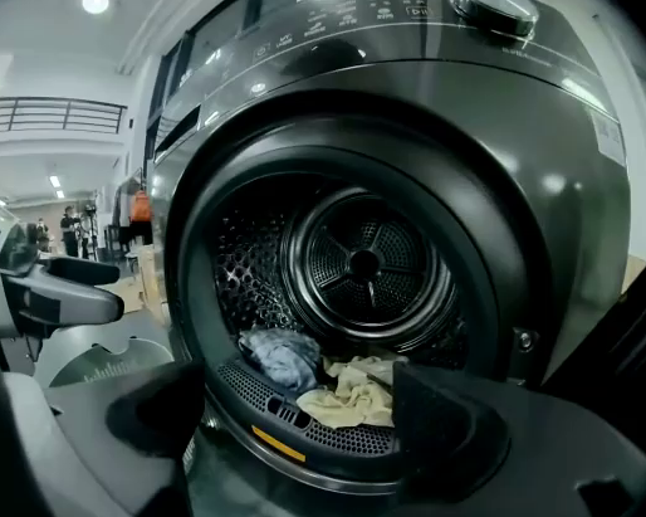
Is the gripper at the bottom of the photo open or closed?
The gripper is open, with its two dark jaws spread apart.

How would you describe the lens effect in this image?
The image has a wide-angle look, with the front of the machine appearing curved and distorted.

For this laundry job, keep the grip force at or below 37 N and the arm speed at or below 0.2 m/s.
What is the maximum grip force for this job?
The maximum grip force is 37 N.

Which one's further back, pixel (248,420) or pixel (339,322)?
pixel (339,322)

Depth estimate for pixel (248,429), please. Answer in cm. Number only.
23.3

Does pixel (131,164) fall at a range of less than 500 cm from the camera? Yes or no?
Yes

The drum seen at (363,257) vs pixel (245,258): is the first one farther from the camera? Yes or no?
Yes

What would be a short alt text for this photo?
Robot gripper facing a dryer with laundry inside

